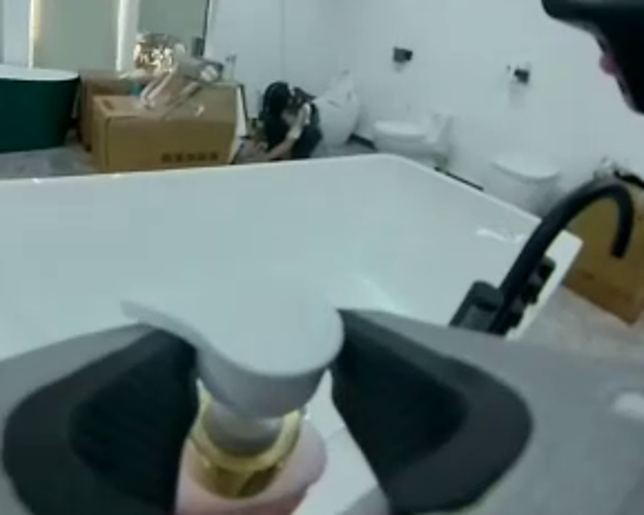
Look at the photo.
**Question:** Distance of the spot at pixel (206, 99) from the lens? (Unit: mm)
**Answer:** Approx. 1670 mm.

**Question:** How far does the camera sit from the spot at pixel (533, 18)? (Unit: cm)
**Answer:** Approx. 212.4 cm.

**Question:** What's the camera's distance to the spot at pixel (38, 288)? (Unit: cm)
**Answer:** Approx. 62.4 cm.

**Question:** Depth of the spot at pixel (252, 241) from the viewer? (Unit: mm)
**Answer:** Approx. 983 mm.

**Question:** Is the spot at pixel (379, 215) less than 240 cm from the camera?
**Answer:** Yes.

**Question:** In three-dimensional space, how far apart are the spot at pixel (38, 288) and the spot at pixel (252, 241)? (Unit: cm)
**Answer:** Approx. 57.3 cm.

